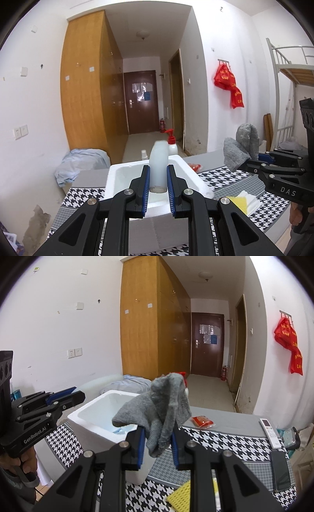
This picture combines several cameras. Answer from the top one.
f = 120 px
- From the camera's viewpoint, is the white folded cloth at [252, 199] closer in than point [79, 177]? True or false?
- true
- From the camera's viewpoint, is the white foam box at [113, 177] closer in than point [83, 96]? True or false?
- true
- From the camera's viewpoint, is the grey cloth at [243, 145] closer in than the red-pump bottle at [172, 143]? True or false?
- true
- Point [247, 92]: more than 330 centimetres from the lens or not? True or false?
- false
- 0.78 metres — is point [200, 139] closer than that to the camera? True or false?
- false
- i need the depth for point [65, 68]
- 100.9 centimetres
